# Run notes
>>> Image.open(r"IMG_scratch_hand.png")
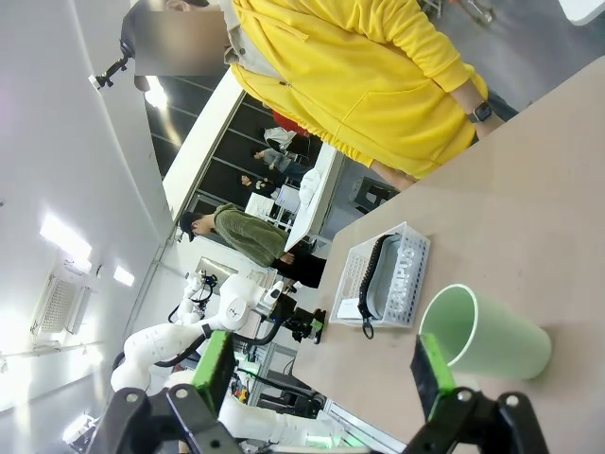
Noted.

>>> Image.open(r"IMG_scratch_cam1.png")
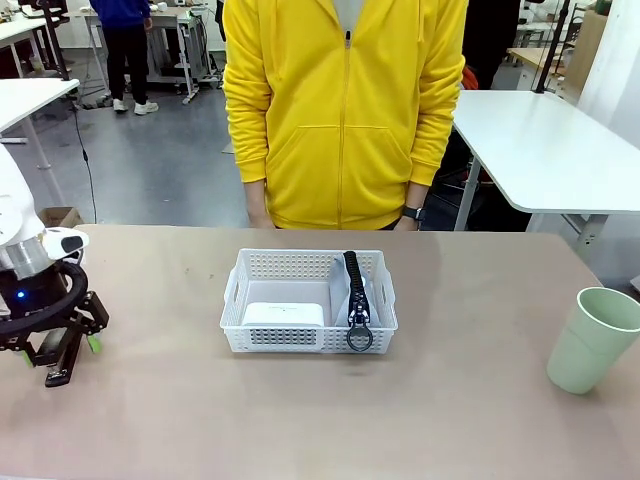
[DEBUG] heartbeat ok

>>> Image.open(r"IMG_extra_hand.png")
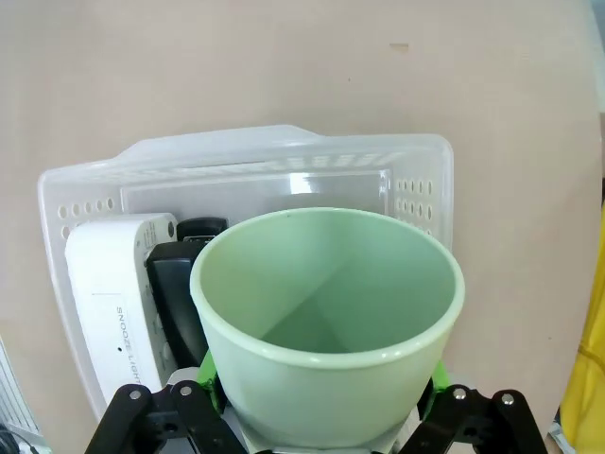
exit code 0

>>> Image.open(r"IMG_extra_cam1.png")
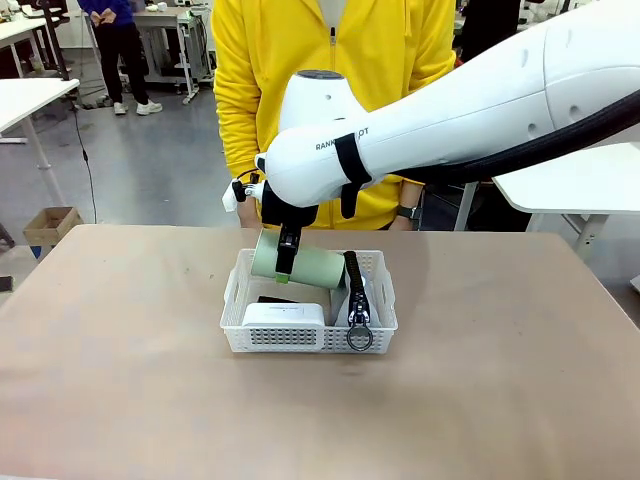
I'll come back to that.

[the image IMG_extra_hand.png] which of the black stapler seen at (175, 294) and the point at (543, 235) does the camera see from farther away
the point at (543, 235)

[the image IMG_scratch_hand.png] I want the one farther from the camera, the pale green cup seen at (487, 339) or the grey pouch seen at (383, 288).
the grey pouch

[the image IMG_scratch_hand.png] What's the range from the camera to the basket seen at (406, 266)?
66.1 centimetres

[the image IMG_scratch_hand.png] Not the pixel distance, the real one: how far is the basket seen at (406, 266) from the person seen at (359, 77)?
41.8 centimetres

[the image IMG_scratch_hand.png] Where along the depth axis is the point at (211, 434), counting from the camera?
7.6 centimetres

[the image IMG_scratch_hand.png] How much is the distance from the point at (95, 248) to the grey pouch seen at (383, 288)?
319.8 centimetres

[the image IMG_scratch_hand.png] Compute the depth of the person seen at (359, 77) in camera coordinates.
69.1 centimetres

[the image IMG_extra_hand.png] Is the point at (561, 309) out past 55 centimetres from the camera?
nope

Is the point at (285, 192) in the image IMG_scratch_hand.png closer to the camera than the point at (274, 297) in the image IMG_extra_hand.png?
nope

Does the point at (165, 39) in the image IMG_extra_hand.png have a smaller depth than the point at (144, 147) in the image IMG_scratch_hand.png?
yep

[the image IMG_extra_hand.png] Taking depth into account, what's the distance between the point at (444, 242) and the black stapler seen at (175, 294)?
14.1 centimetres

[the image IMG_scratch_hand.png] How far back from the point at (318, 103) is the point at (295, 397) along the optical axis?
179.0 centimetres

